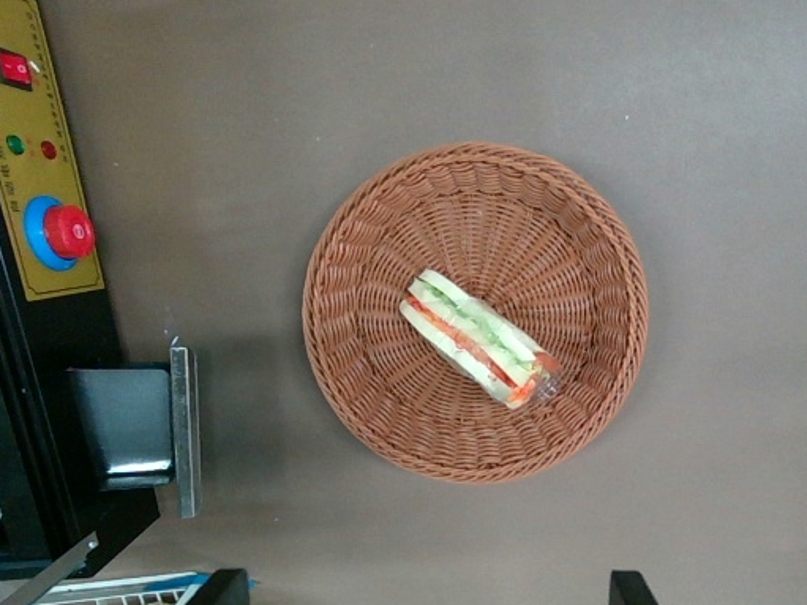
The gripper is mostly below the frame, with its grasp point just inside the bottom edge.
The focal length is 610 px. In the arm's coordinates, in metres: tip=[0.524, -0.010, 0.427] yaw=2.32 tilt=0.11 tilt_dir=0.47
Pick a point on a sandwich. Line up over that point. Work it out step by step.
Sandwich: at (480, 337)
Where the gripper would land: (473, 339)
Gap right in the picture ≈ 0.006 m
Gap up in the picture ≈ 0.002 m
Picture right, in the arm's axes = (cos(yaw), sin(yaw)) = (cos(2.32), sin(2.32)) = (-0.681, 0.732)
Picture up, in the arm's axes = (-sin(yaw), cos(yaw)) = (-0.732, -0.681)
Move = gap right · picture right + gap up · picture up = 0.006 · (-0.681, 0.732) + 0.002 · (-0.732, -0.681) = (-0.006, 0.003) m
New position = tip + move = (0.524, -0.010) + (-0.006, 0.003) = (0.518, -0.007) m
Distance to move = √((-0.006)² + 0.003²) = 0.007 m
Lined up before moving (within 0.02 m)? 0.007 < 0.02, so yes
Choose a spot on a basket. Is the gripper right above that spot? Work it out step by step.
Basket: at (365, 390)
Where the gripper would land: (473, 339)
Gap right in the picture ≈ -0.102 m
Gap up in the picture ≈ -0.062 m
Picture right, in the arm's axes = (cos(yaw), sin(yaw)) = (cos(2.32), sin(2.32)) = (-0.681, 0.732)
Picture up, in the arm's axes = (-sin(yaw), cos(yaw)) = (-0.732, -0.681)
Move = gap right · picture right + gap up · picture up = -0.102 · (-0.681, 0.732) + (-0.062) · (-0.732, -0.681) = (0.115, -0.032) m
New position = tip + move = (0.524, -0.010) + (0.115, -0.032) = (0.639, -0.042) m
Distance to move = √(0.115² + (-0.032)²) = 0.119 m
Lined up (within 0.02 m)? 0.119 ≥ 0.02, so no
